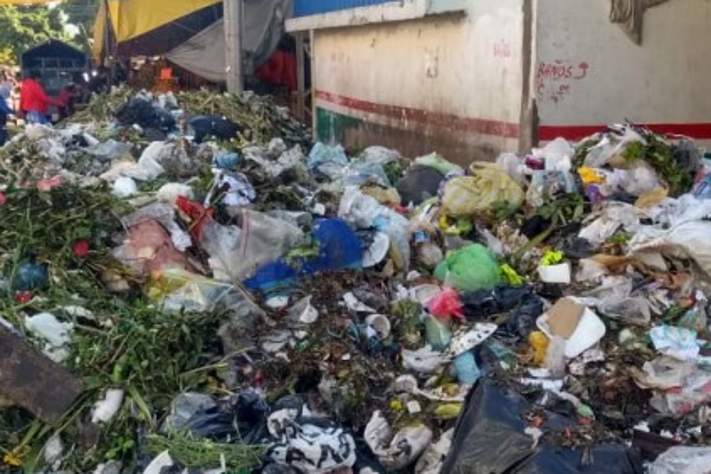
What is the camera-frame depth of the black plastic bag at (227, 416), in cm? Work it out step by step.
Edge pixels: (187, 423), (266, 427)
Actual size across the view: about 27.9 cm
Apparent size = sqrt((266 - 187)^2 + (427 - 423)^2) = 79 px
Focal length: about 980 px
Depth = focal length * actual size / apparent size = 980 * 27.9 / 79 = 346.1 cm
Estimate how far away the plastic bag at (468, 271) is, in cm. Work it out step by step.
Edge pixels: (436, 269), (500, 269)
Actual size across the view: about 28.8 cm
Apparent size = 500 - 436 = 64 px
Depth = focal length * actual size / apparent size = 980 * 28.8 / 64 = 441.0 cm
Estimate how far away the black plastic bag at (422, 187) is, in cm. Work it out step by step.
Edge pixels: (395, 185), (441, 185)
Actual size across the view: about 27.9 cm
Apparent size = 441 - 395 = 46 px
Depth = focal length * actual size / apparent size = 980 * 27.9 / 46 = 594.4 cm
